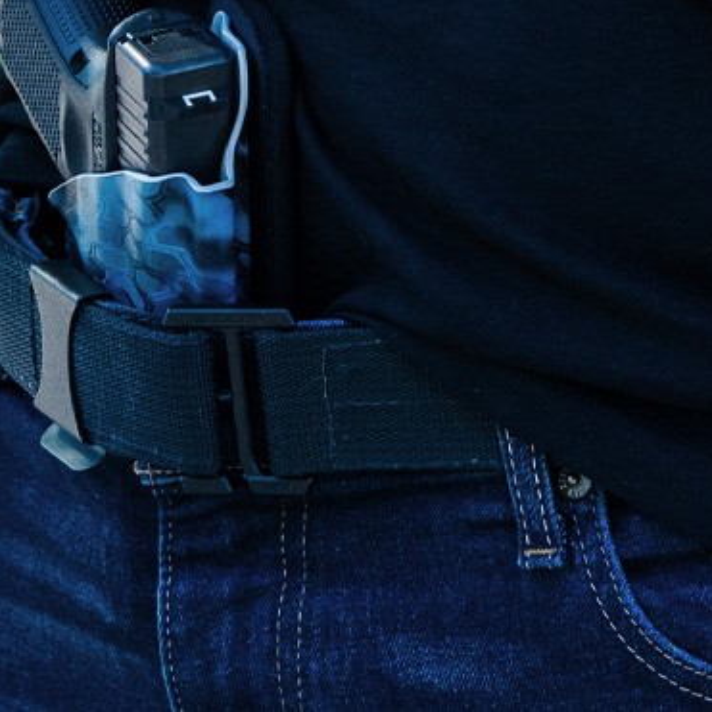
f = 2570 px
camera-to-black pistol @ column 91, row 37 distance: 68.4 centimeters
sensor-to-belt buckle @ column 237, row 392 distance: 65.5 centimeters
the black pistol @ column 91, row 37 ↔ the belt buckle @ column 237, row 392 distance: 10.3 centimeters
